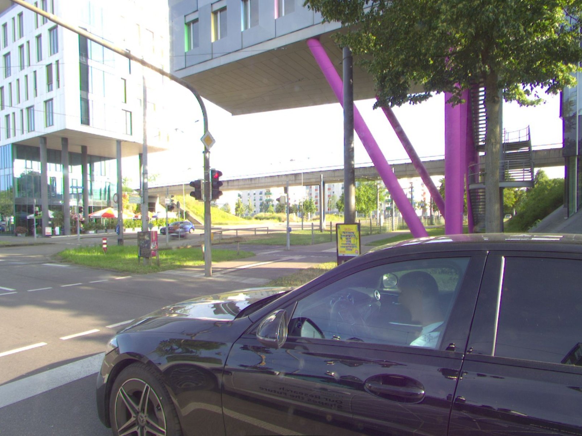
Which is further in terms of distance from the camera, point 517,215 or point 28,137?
point 28,137

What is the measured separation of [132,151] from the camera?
160 ft

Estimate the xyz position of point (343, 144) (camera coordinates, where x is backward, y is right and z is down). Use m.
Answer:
(-10.07, 1.48, -1.98)

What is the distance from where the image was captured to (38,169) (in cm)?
4439

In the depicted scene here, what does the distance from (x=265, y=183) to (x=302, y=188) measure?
23.7ft

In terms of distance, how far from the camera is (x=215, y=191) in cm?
1004

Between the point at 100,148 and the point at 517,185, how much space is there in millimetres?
45836

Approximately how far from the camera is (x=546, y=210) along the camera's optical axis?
28448 mm

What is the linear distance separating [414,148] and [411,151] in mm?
533

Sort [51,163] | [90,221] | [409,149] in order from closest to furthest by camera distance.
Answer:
[409,149] → [51,163] → [90,221]

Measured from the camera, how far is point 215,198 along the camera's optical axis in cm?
1015

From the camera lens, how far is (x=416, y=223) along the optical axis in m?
18.7

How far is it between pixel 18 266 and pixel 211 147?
819cm

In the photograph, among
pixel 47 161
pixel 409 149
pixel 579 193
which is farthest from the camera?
pixel 47 161

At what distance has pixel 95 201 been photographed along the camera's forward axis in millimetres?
50620

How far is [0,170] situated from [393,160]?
47818mm

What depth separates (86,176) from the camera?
145 ft

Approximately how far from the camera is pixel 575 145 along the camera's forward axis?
1722 cm

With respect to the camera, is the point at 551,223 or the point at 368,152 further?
the point at 551,223

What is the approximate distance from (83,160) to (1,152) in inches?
405

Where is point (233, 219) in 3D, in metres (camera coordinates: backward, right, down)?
(-73.20, -11.86, 0.43)

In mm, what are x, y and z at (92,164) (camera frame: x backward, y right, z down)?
(-50311, -28194, -7368)

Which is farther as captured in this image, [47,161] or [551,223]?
[47,161]
